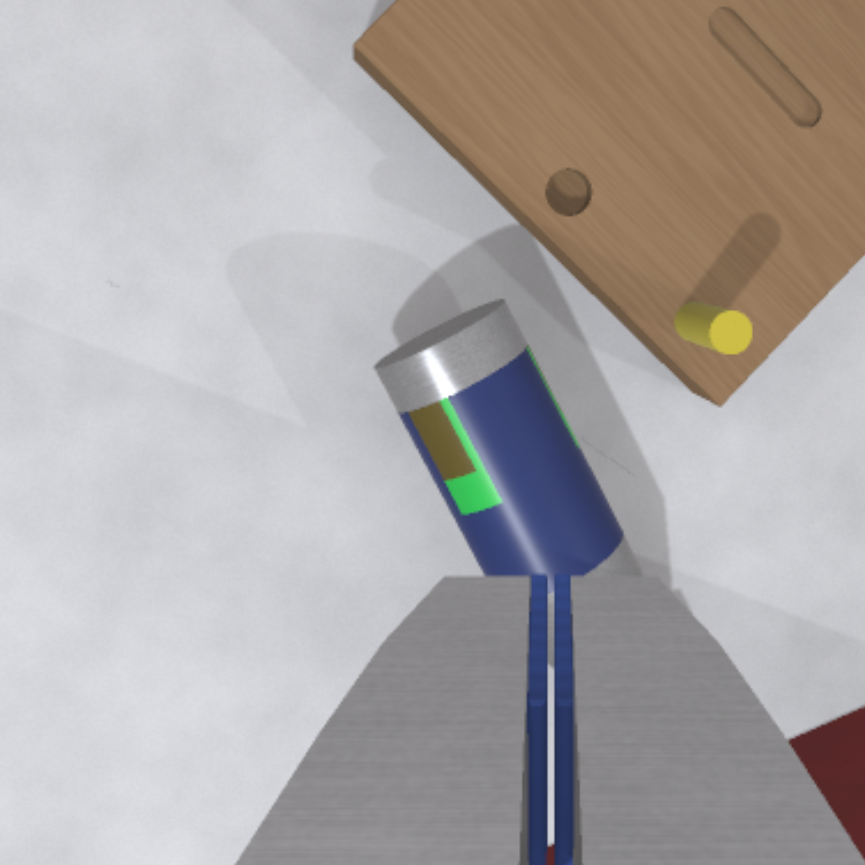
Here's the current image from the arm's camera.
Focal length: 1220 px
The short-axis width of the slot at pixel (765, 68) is 0.4 in.
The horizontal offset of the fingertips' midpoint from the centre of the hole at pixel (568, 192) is 2.6 in.
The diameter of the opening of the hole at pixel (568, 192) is 0.5 in.
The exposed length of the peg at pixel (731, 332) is 1.5 in.
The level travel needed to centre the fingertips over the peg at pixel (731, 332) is 3.2 in.
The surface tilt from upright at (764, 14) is 90°.
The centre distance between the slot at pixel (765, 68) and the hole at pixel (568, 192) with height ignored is 2.7 in.
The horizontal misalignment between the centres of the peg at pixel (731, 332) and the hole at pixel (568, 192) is 2.1 in.
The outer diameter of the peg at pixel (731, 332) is 0.5 in.
